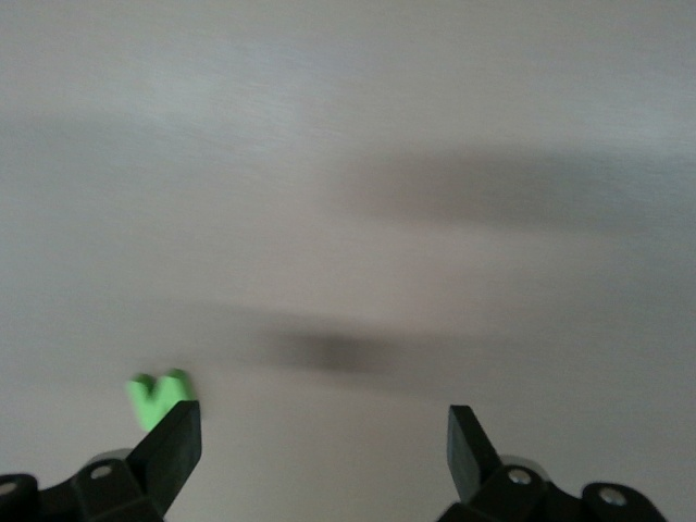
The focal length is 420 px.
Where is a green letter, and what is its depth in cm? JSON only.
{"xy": [152, 394], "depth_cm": 23.2}
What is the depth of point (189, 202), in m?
0.203
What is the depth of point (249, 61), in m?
0.182
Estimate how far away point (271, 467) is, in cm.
24.0
